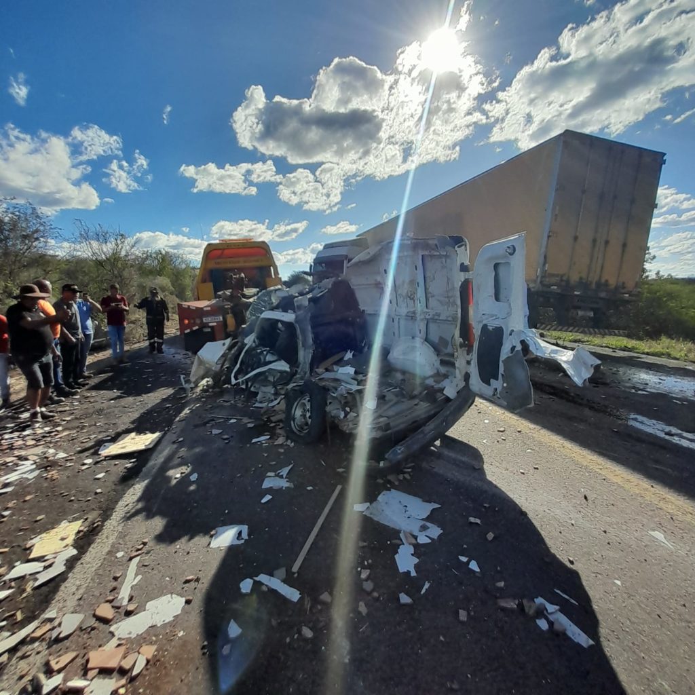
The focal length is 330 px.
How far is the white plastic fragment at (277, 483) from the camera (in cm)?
283.6
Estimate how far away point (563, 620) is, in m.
1.594
